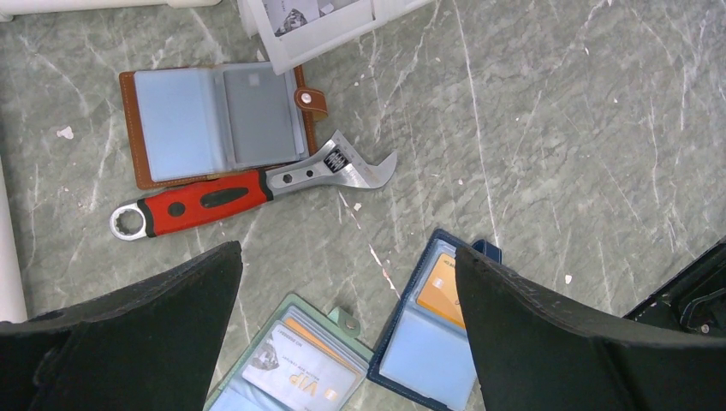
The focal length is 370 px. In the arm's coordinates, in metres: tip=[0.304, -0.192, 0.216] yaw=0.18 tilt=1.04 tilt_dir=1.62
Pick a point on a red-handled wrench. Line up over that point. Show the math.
Red-handled wrench: pixel (190, 205)
Going straight down, the gripper lands at: (310, 254)
Offset right in the image: about -0.104 m
Offset up in the image: about 0.039 m
Image right, in the arm's axes = (cos(yaw), sin(yaw)) = (cos(0.18), sin(0.18)) = (0.984, 0.179)
Image up, in the arm's axes = (-sin(yaw), cos(yaw)) = (-0.179, 0.984)
Move = offset right * image right + offset up * image up = -0.104 * (0.984, 0.179) + 0.039 * (-0.179, 0.984) = (-0.109, 0.020) m
Target = tip + move = (0.304, -0.192) + (-0.109, 0.020) = (0.195, -0.172) m
Length of the move = sqrt((-0.109)^2 + 0.020^2) = 0.111 m
Already lined up (within 0.02 m)? 0.111 >= 0.02, so no
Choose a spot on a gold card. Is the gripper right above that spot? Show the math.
Gold card: pixel (437, 300)
Going straight down, the gripper lands at: (310, 254)
Offset right in the image: about 0.119 m
Offset up in the image: about -0.042 m
Image right, in the arm's axes = (cos(yaw), sin(yaw)) = (cos(0.18), sin(0.18)) = (0.984, 0.179)
Image up, in the arm's axes = (-sin(yaw), cos(yaw)) = (-0.179, 0.984)
Move = offset right * image right + offset up * image up = 0.119 * (0.984, 0.179) + (-0.042) * (-0.179, 0.984) = (0.125, -0.020) m
Target = tip + move = (0.304, -0.192) + (0.125, -0.020) = (0.429, -0.212) m
Length of the move = sqrt(0.125^2 + (-0.020)^2) = 0.127 m
Lined up (within 0.02 m)? 0.127 >= 0.02, so no
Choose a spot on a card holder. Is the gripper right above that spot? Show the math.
Card holder: pixel (308, 98)
Going straight down, the gripper lands at: (310, 254)
Offset right in the image: about -0.008 m
Offset up in the image: about 0.136 m
Image right, in the arm's axes = (cos(yaw), sin(yaw)) = (cos(0.18), sin(0.18)) = (0.984, 0.179)
Image up, in the arm's axes = (-sin(yaw), cos(yaw)) = (-0.179, 0.984)
Move = offset right * image right + offset up * image up = -0.008 * (0.984, 0.179) + 0.136 * (-0.179, 0.984) = (-0.032, 0.132) m
Target = tip + move = (0.304, -0.192) + (-0.032, 0.132) = (0.272, -0.060) m
Length of the move = sqrt((-0.032)^2 + 0.132^2) = 0.136 m
Lined up (within 0.02 m)? 0.136 >= 0.02, so no
